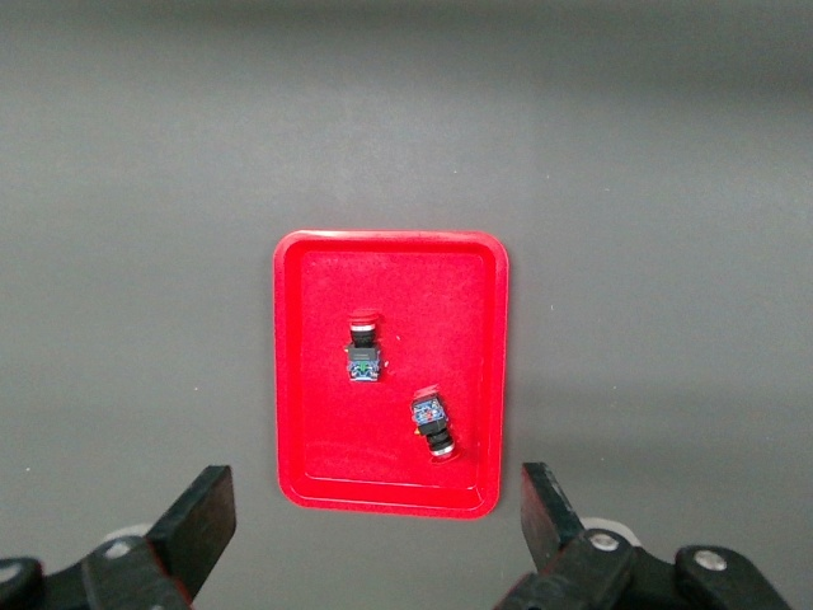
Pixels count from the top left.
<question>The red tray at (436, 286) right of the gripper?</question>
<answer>yes</answer>
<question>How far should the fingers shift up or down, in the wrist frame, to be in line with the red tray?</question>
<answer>up 54 mm</answer>
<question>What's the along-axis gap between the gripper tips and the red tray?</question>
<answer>414 mm</answer>
